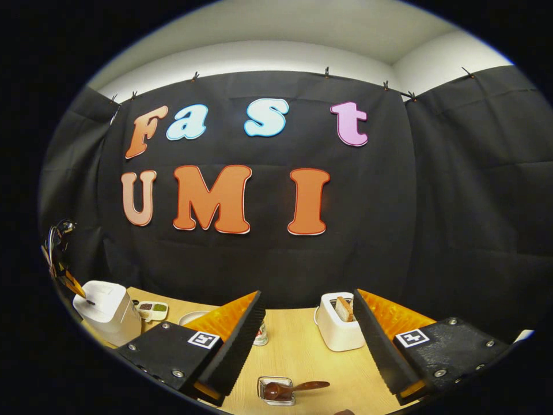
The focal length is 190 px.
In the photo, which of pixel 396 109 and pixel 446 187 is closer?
pixel 446 187

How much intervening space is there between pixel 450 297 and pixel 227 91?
1.52 metres

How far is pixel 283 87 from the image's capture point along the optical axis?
765 millimetres

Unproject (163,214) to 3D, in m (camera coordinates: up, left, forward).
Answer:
(-0.033, 0.532, 0.751)

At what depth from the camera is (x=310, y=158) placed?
0.77 m

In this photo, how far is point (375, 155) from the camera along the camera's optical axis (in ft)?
2.58

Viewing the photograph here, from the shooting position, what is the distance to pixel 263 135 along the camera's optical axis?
752 mm

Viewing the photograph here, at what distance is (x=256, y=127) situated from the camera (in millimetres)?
750

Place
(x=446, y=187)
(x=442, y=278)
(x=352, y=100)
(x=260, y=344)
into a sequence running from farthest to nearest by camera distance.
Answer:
1. (x=352, y=100)
2. (x=446, y=187)
3. (x=442, y=278)
4. (x=260, y=344)

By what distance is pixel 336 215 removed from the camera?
783 millimetres

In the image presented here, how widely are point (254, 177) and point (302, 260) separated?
1.482ft

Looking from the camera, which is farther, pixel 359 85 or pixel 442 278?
pixel 359 85

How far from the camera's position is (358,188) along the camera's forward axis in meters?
0.79

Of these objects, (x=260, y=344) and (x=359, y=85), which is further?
(x=359, y=85)

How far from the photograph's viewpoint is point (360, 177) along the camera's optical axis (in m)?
0.79

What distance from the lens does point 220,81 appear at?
0.76 metres

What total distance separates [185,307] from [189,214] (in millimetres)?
479

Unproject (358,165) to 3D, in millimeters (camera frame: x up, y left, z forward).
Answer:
(226, -377, 785)

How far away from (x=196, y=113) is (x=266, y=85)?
390mm

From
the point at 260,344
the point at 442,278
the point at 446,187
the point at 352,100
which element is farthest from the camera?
the point at 352,100

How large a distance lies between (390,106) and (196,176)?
3.781 feet

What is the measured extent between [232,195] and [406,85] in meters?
1.73

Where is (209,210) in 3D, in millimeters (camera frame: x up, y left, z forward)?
(-14, 281, 744)
